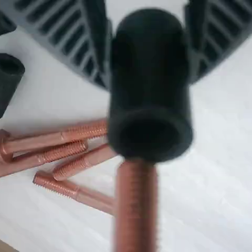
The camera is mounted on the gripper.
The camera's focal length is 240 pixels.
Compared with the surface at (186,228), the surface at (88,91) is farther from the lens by 2.5 in.
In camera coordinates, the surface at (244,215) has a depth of 8.6 in.
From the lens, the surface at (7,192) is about 10.5 in away.
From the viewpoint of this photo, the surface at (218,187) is 9.4 in away.
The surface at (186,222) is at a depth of 8.8 in.
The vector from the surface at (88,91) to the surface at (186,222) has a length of 6.9 in.
